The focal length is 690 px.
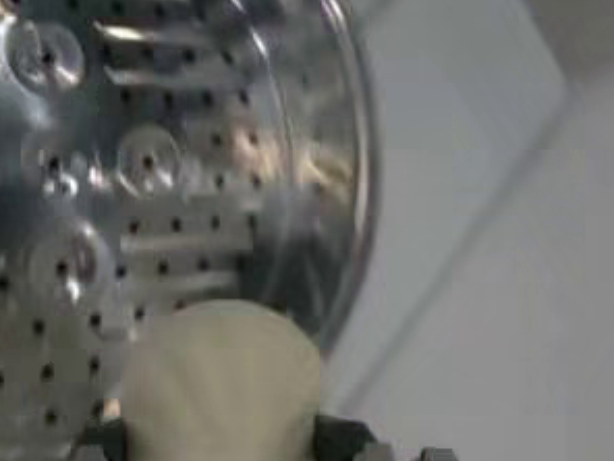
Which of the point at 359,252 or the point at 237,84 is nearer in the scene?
the point at 359,252

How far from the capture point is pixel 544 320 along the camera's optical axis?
1.912ft

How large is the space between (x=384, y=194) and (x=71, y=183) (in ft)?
1.213

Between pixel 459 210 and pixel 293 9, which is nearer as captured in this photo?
pixel 293 9

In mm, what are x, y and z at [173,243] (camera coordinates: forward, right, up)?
(362, -72, -7)

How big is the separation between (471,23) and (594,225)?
0.236 m

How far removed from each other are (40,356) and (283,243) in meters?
0.146

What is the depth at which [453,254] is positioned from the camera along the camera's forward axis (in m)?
0.700

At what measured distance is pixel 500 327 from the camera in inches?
23.78

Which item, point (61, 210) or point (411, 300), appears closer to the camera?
point (61, 210)

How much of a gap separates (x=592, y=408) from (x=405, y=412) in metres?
0.146

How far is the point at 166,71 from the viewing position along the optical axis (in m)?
0.369

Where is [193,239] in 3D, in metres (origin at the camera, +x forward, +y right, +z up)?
(0.371, -0.062, -0.005)

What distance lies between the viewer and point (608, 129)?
29.21 inches

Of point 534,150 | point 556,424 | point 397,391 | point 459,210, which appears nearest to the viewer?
point 556,424

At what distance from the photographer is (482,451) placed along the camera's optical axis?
1.683ft

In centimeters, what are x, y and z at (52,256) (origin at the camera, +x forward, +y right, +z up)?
(32.5, -12.6, -1.2)

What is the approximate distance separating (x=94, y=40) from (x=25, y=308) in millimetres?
141

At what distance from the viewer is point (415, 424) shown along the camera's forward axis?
1.860 ft

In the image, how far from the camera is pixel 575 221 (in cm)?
65.7

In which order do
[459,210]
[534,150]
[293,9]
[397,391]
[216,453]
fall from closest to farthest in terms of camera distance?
[216,453] → [293,9] → [397,391] → [459,210] → [534,150]

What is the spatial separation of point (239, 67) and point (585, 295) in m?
0.348

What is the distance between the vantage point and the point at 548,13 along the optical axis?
104.1 cm
